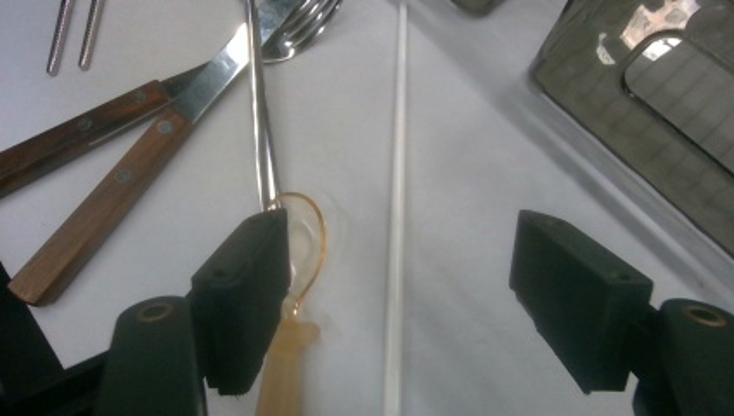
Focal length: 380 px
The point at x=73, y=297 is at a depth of 0.157 m.
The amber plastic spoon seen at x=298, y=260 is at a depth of 0.161 m.
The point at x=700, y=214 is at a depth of 0.156 m.
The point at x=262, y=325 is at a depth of 0.080 m.
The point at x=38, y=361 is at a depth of 0.150 m.
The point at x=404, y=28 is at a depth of 0.195 m.
